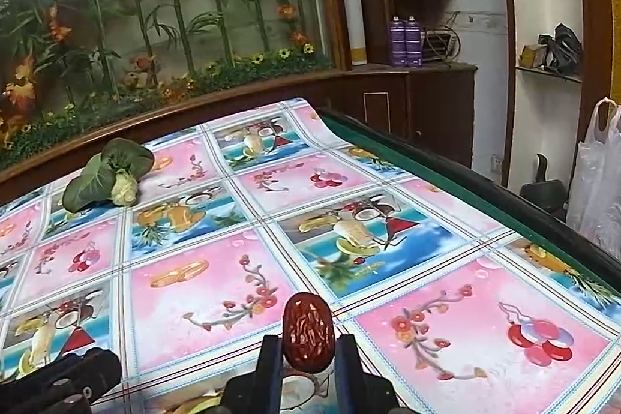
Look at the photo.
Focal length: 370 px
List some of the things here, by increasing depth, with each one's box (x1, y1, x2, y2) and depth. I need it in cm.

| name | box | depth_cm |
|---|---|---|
| green leafy vegetable | [62, 154, 115, 213] | 42.0 |
| green leafy vegetable | [101, 137, 154, 179] | 43.7 |
| black bag | [538, 23, 583, 75] | 80.0 |
| purple bottle | [404, 16, 422, 67] | 117.9 |
| purple bottle | [389, 16, 407, 67] | 120.3 |

